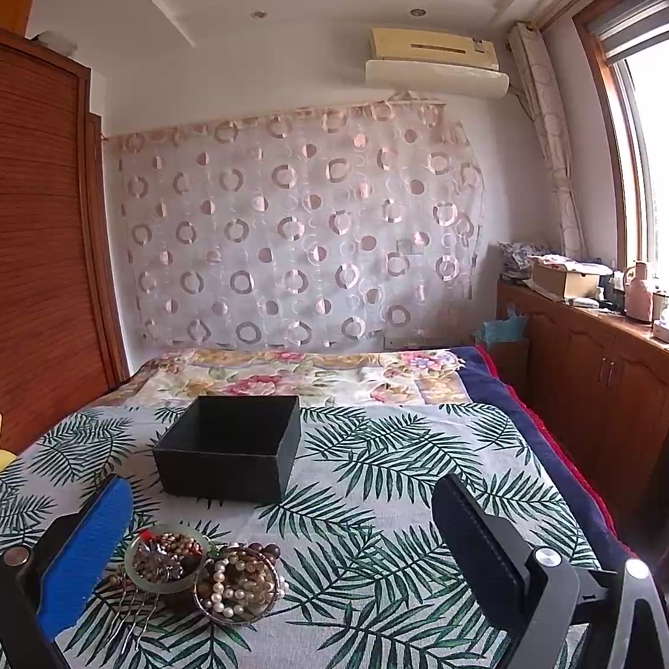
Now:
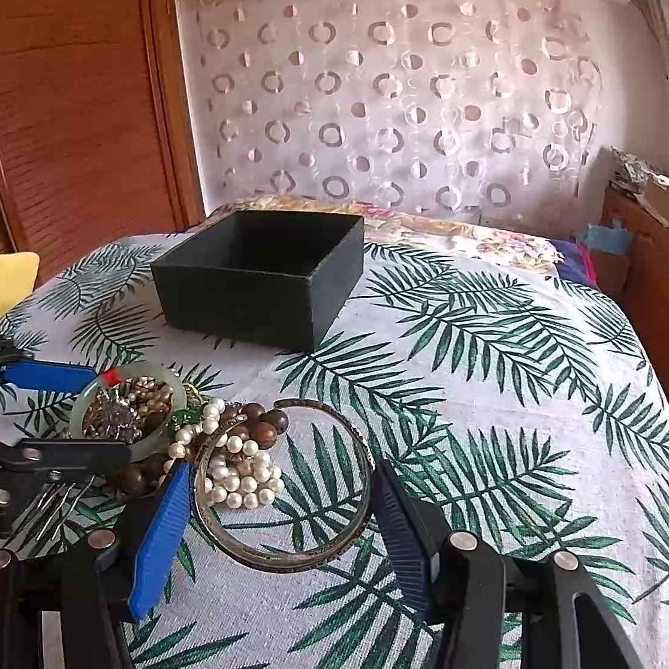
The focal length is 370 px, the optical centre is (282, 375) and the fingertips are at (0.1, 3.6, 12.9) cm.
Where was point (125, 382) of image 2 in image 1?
[153, 538]
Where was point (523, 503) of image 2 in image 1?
[439, 564]
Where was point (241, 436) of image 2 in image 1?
[252, 562]
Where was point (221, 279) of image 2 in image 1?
[209, 460]
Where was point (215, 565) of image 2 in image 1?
[260, 639]
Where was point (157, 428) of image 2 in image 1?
[198, 566]
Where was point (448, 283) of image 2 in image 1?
[364, 432]
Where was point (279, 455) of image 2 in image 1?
[279, 570]
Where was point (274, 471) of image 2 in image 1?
[279, 579]
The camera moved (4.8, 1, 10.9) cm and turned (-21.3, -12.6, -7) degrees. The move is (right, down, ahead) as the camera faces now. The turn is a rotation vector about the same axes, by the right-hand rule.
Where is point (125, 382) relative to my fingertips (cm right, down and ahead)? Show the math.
Match in image 1: (153, 538)
Lens distortion: too large to triangulate
Depth ≈ 20.9 cm
Right of the camera ≈ -9.5 cm
Down from the camera ≈ 0.4 cm
Offset = (right, down, depth) − fingertips = (-9.5, 0.4, 20.9) − (0.1, 3.6, 12.9) = (-9.6, -3.2, 8.0) cm
Between the fingers? no
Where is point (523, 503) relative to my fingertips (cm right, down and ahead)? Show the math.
Match in image 1: (439, 564)
Lens distortion: too large to triangulate
Depth ≈ 14.2 cm
Right of the camera ≈ 11.5 cm
Down from the camera ≈ 6.1 cm
Offset = (right, down, depth) − fingertips = (11.5, 6.1, 14.2) − (0.1, 3.6, 12.9) = (11.4, 2.5, 1.3) cm
Between the fingers? no
